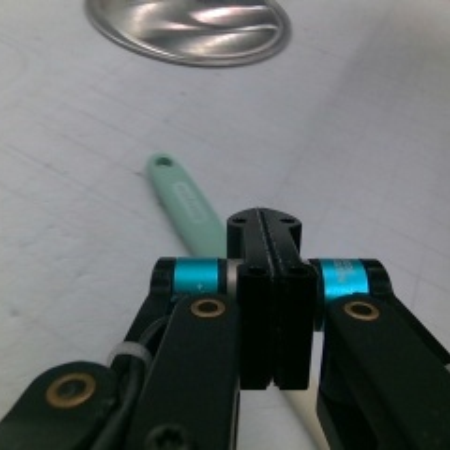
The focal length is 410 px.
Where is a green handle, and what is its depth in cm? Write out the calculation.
Position in the image: (192, 214)
Opposite edges: (171, 216), (203, 197)
Size in pixels = sqrt((203 - 171)^2 + (216 - 197)^2) = 37 px
Physical size: about 1.7 cm
Depth = focal length * physical size / size in pixels = 410 * 1.7 / 37 = 18.8 cm
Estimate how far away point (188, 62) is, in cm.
25.2
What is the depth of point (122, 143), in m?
0.203
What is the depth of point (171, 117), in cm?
22.1
